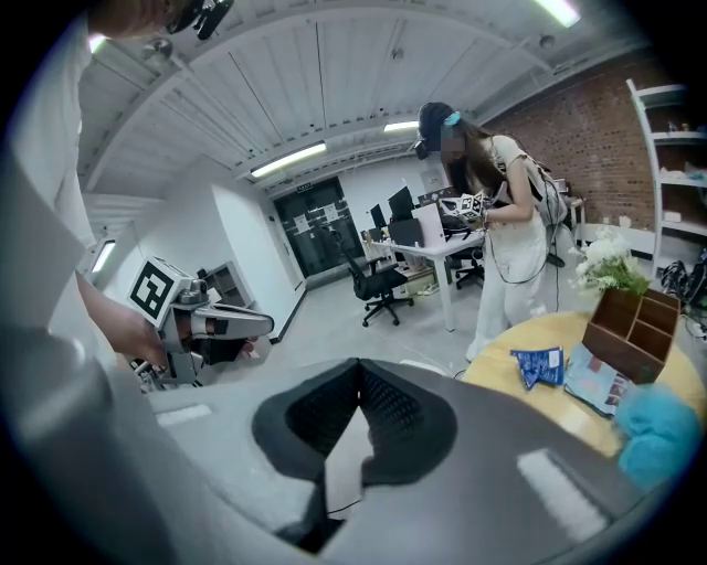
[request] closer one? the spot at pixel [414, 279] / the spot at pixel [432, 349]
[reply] The spot at pixel [432, 349] is in front.
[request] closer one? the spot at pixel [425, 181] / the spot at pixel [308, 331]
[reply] The spot at pixel [308, 331] is in front.
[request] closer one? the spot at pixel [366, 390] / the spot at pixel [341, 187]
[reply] The spot at pixel [366, 390] is in front.
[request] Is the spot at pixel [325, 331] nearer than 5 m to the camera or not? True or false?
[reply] true
